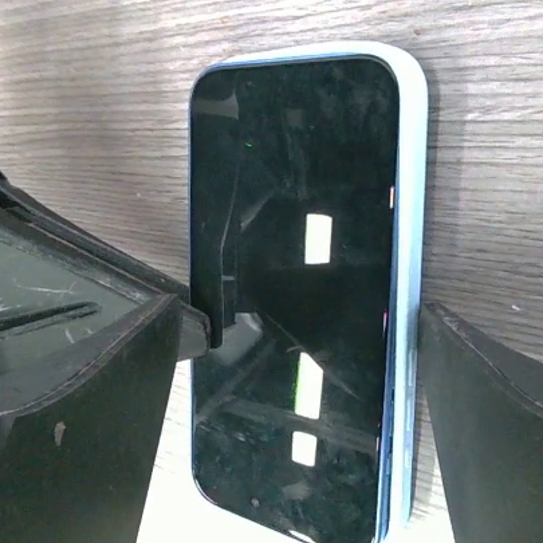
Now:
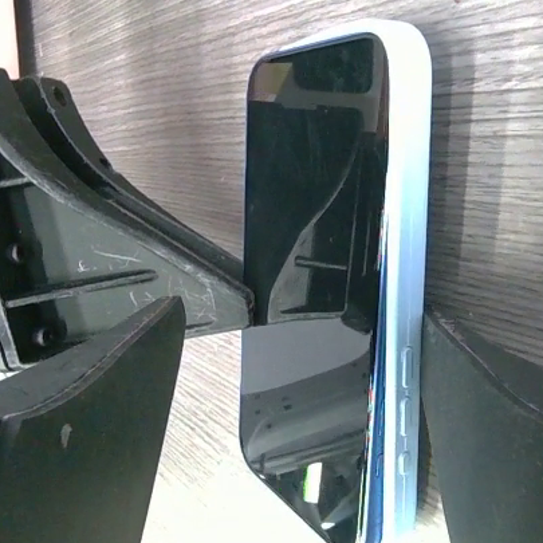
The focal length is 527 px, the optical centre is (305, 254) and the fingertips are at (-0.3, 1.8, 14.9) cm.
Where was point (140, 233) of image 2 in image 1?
[79, 261]
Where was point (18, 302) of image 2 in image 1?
out of view
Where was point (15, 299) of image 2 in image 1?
out of view
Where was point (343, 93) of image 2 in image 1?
[335, 110]
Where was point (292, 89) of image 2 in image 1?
[262, 103]
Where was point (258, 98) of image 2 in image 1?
[209, 110]
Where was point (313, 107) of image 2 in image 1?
[293, 123]
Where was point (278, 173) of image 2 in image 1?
[243, 189]
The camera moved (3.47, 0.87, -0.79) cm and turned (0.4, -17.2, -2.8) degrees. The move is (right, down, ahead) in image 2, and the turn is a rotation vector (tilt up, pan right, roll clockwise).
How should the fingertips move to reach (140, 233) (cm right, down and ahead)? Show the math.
Same point in image 1: (79, 261)
Lens distortion: small
With the camera's turn undone = (79, 261) rotated by (-0.4, 17.2, 2.8) degrees = (249, 258)
Disparity in x = 249 - 140 = 109 px
Pixels from centre = 249 - 305 = -56 px
Depth = (focal length × move right - pixels from centre × move ahead) / disparity = (527 × 3.47 - (-56) × (-0.79)) / 109 = (1828.69 - 44.24) / 109 = 1784.45 / 109 = 16.4 cm
Right of the camera = (x - centre x) × depth / focal length = (140 - 305) × 16.4 / 527 = -5.1 cm
Down from the camera = (y - centre y) × depth / focal length = (233 - 254) × 16.4 / 527 = -0.7 cm
Offset = (right, down, depth) - fingertips = (-5.1, -0.7, 16.4) - (-0.3, 1.8, 14.9) = (-4.8, -2.5, 1.5) cm
Between the fingers? no
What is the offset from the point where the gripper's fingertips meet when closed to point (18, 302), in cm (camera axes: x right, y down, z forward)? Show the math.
Same point in image 1: out of view, so can't triangulate
Depth by eye ≈ 16.7 cm
Right of the camera = (x - centre x) × depth / focal length = (18 - 305) × 16.7 / 527 = -9.1 cm
Down from the camera = (y - centre y) × depth / focal length = (302 - 254) × 16.7 / 527 = 1.5 cm
Offset = (right, down, depth) - fingertips = (-9.1, 1.5, 16.7) - (-0.3, 1.8, 14.9) = (-8.8, -0.3, 1.8) cm
Between the fingers? no
